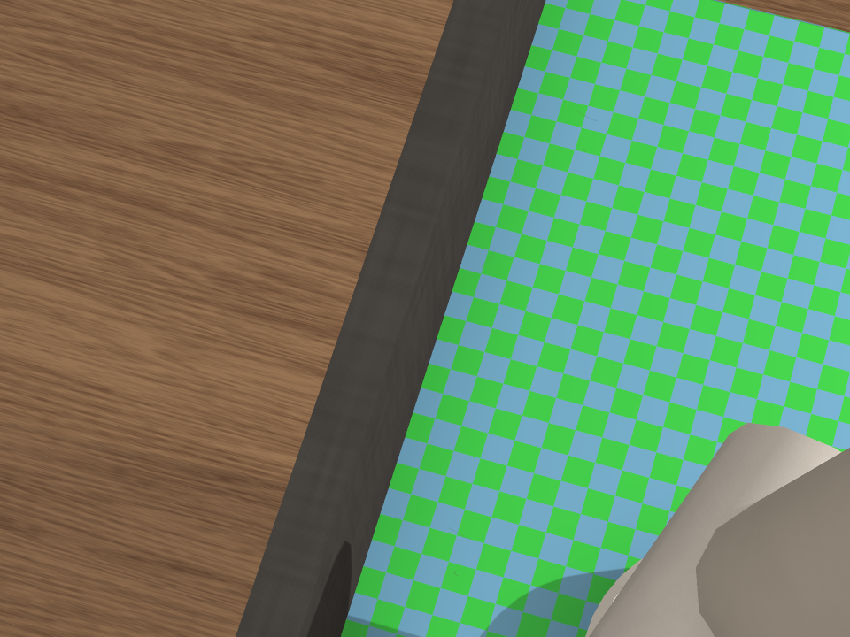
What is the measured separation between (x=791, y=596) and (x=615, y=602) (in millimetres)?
116

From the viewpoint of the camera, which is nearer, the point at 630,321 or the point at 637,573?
the point at 637,573

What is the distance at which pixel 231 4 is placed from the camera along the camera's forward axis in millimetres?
1947

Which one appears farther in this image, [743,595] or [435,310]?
[435,310]

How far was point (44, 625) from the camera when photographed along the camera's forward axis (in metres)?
1.711

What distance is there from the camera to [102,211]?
6.114 ft

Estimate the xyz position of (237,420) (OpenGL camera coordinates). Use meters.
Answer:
(-0.167, -0.091, -1.780)

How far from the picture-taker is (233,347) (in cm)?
180.7

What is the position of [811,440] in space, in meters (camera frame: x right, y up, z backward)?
(0.119, -0.038, -0.616)

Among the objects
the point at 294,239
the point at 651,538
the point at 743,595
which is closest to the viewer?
the point at 743,595

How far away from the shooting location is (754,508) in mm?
571

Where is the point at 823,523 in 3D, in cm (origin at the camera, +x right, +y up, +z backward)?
(9.9, -5.1, -49.3)

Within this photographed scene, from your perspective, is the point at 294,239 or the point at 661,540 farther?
the point at 294,239

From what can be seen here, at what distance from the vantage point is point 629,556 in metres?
0.770

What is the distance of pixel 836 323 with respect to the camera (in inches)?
31.74

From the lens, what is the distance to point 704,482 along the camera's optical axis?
633 mm

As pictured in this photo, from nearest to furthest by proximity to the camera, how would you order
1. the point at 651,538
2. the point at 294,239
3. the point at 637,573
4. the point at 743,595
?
the point at 743,595 → the point at 637,573 → the point at 651,538 → the point at 294,239

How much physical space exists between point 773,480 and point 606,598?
0.137m

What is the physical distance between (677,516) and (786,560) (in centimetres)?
11.7

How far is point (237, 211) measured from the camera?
6.104ft

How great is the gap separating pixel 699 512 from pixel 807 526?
11.7cm

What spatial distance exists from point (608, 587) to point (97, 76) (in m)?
1.262

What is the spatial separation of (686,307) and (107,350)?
3.523 ft
